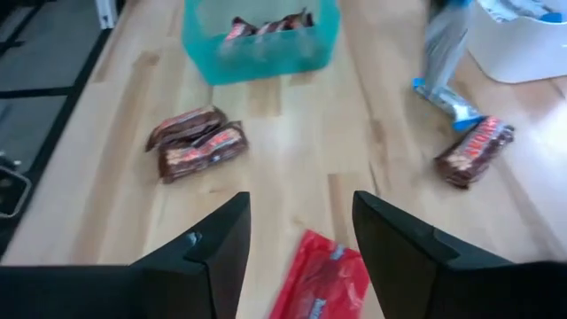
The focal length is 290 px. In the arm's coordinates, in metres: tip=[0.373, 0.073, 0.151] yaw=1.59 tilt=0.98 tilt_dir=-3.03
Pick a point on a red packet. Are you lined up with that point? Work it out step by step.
Red packet: pixel (323, 283)
Spot straight below the gripper: (320, 287)
Offset right in the picture ≈ 0.003 m
Offset up in the picture ≈ 0.003 m
Picture right, in the arm's axes = (cos(yaw), sin(yaw)) = (cos(1.59), sin(1.59)) = (-0.019, 1.000)
Picture up, in the arm's axes = (-sin(yaw), cos(yaw)) = (-1.000, -0.019)
Move = offset right × picture right + offset up × picture up = 0.003 × (-0.019, 1.000) + 0.003 × (-1.000, -0.019) = (-0.003, 0.003) m
New position = tip + move = (0.373, 0.073) + (-0.003, 0.003) = (0.370, 0.076) m
Length of the move = √((-0.003)² + 0.003²) = 0.004 m
Lined up (within 0.02 m)? 0.004 < 0.02, so yes
